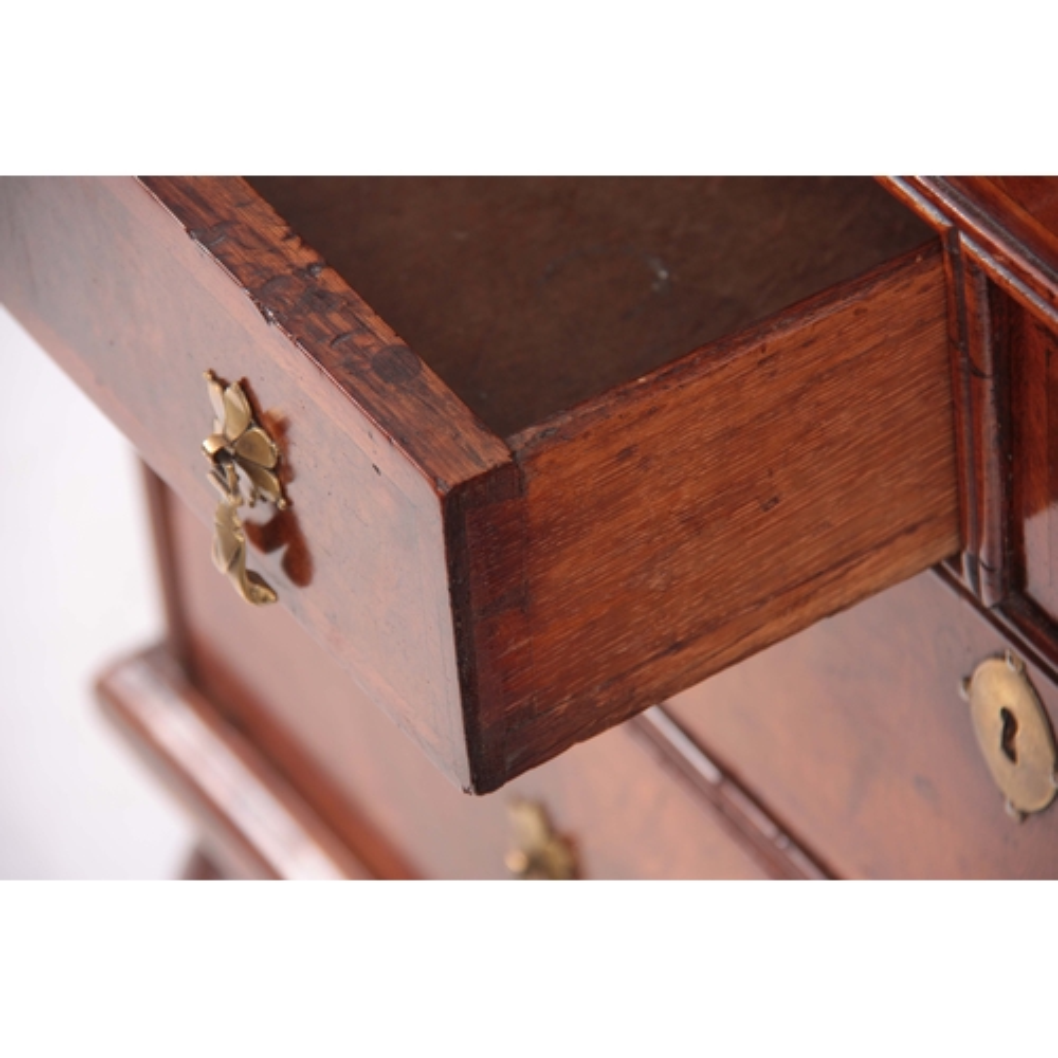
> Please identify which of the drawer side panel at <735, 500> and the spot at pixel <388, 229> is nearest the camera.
The drawer side panel at <735, 500>
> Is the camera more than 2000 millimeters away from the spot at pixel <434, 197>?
No
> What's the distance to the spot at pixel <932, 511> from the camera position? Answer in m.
0.892 meters
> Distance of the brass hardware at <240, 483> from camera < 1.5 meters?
Yes
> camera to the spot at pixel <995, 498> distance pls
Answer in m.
0.880 meters
